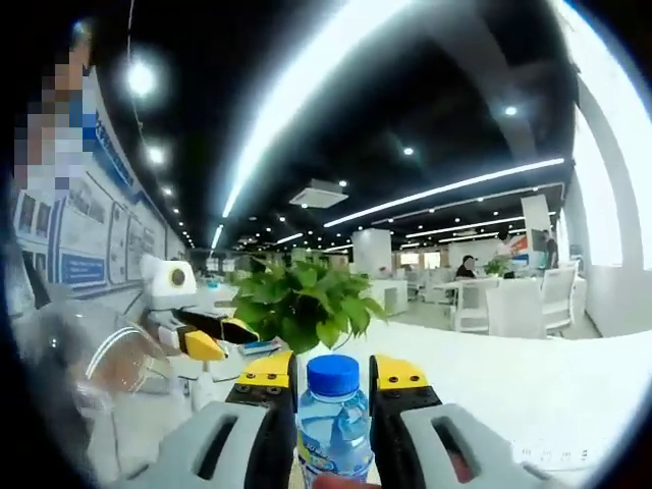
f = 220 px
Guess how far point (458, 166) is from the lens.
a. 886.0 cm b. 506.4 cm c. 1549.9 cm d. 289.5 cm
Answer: d. 289.5 cm
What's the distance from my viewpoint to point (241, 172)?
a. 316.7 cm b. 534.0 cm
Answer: a. 316.7 cm
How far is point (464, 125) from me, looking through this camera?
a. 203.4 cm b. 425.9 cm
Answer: a. 203.4 cm
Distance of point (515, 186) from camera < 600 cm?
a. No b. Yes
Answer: b. Yes
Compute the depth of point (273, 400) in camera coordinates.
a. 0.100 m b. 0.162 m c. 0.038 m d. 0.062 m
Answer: d. 0.062 m
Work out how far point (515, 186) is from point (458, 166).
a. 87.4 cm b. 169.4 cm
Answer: b. 169.4 cm
